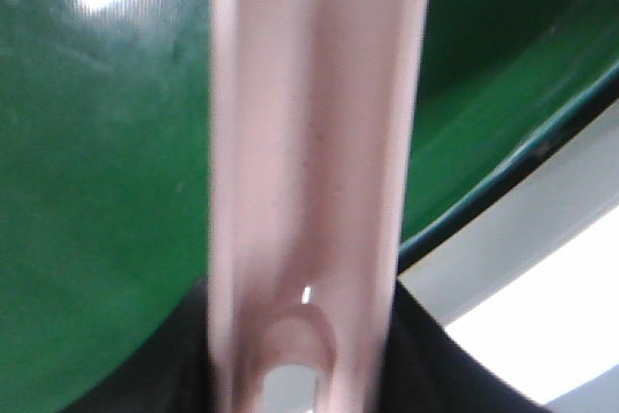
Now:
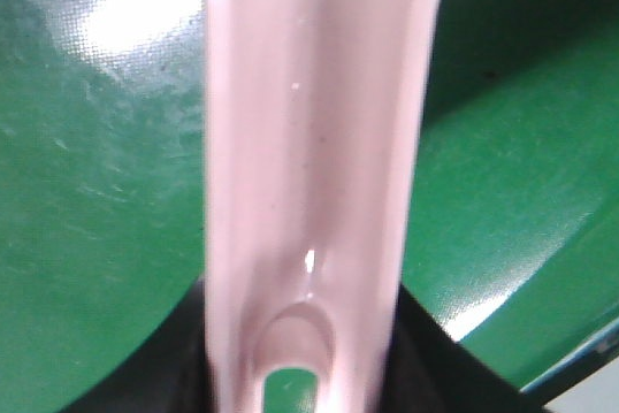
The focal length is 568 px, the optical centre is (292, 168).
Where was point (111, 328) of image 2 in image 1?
out of view
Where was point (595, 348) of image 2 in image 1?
[534, 151]
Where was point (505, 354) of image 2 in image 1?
[432, 164]
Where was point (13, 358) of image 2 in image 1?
out of view
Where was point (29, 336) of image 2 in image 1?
out of view
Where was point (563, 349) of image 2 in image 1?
[497, 156]
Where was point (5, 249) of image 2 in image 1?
out of view
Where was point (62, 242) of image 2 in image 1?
out of view
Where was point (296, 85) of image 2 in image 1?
moved
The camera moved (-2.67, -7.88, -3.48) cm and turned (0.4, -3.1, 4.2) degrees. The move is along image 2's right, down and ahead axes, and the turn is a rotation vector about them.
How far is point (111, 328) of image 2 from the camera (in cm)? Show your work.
Match in image 1: out of view, so can't triangulate
Depth ~ 22.4 cm
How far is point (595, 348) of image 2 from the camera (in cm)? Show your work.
Match in image 1: (534, 151)
Lens distortion: small
Without the rotation = (534, 151) rotated by (-0.4, 3.1, -4.2) degrees = (569, 135)
Disparity in y = 135 - 348 = -213 px
Pixels from centre = 135 - 168 = -33 px
Depth = (focal length * move down - pixels from centre * move ahead) / disparity = (568 * (-7.88) - (-33) * (-3.48)) / (-213) = (-4475.84 - 114.84) / (-213) = -4590.68 / (-213) = 21.6 cm
